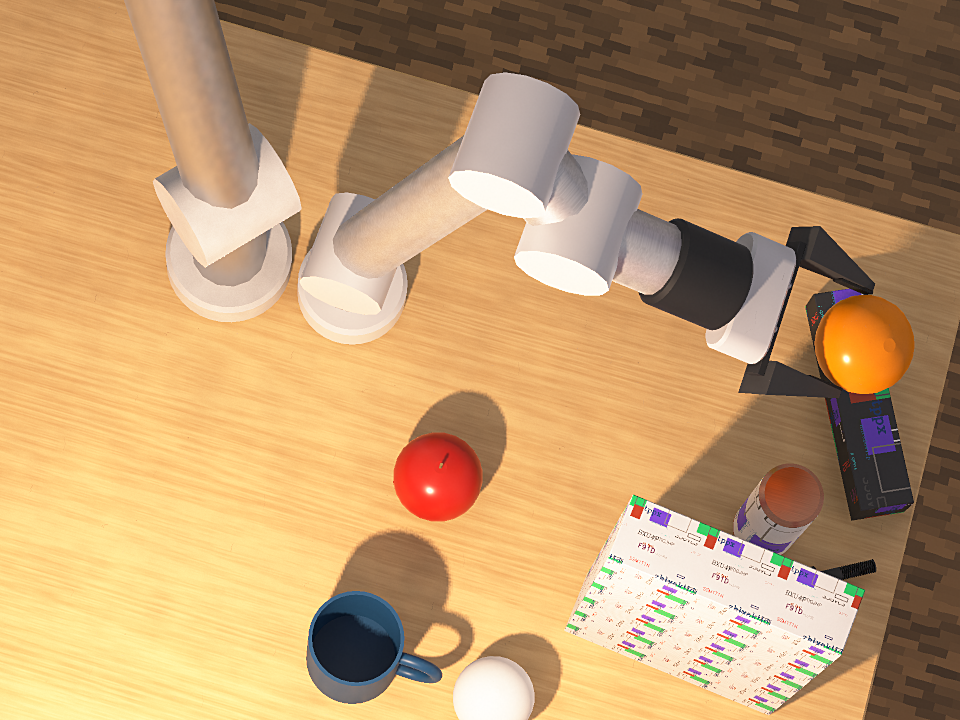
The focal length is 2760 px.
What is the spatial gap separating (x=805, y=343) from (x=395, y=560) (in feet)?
1.329

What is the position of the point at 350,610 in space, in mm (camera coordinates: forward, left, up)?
(2269, 107, -206)

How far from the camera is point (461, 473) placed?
2267 millimetres

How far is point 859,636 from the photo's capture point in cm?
232.2

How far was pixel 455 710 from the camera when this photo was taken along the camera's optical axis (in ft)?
7.364

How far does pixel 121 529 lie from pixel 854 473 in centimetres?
61.6

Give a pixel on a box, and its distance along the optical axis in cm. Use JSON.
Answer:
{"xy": [712, 607], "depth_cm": 203.2}

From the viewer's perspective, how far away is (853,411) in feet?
7.660

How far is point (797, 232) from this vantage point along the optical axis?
6.709 feet

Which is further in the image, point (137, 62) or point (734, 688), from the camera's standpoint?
point (137, 62)

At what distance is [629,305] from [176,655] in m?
0.491

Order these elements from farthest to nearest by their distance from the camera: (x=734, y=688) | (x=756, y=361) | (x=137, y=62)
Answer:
(x=137, y=62)
(x=734, y=688)
(x=756, y=361)

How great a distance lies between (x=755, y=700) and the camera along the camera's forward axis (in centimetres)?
226.5

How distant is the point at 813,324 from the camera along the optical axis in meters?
2.377

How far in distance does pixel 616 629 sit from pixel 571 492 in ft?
0.520

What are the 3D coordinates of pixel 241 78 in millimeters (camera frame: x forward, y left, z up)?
(2416, 209, 246)

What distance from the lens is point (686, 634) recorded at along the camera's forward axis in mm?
2144

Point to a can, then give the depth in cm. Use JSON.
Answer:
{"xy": [780, 508], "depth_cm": 220.9}
